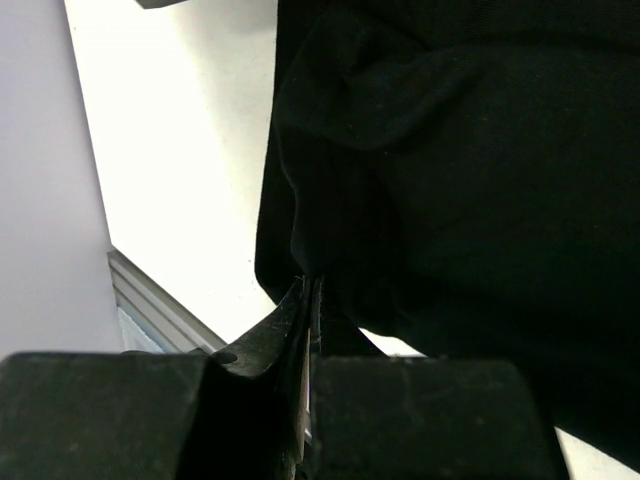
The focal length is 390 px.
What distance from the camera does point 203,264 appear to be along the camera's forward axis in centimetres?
30.0

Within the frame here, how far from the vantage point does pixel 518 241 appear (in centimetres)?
12.6

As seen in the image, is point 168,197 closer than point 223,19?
No

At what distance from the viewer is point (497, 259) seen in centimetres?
13.2

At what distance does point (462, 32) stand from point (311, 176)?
0.071m

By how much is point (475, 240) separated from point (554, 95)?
0.167 ft

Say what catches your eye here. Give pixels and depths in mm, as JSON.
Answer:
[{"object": "t-shirt", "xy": [480, 150], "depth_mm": 123}]

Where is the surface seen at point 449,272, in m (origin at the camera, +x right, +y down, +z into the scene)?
(0.045, 0.013, 0.146)

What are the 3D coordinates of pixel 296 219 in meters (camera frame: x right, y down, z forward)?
(-0.013, -0.007, 0.156)

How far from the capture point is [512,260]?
12.9 centimetres

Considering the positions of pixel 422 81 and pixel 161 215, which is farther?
pixel 161 215

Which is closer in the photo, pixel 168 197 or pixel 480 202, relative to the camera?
pixel 480 202

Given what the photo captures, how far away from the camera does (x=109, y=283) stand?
474mm

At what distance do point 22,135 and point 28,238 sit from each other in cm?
10.3

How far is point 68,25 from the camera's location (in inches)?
14.43

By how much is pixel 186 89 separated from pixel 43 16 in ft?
0.734

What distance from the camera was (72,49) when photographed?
375 millimetres

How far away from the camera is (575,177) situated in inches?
4.30
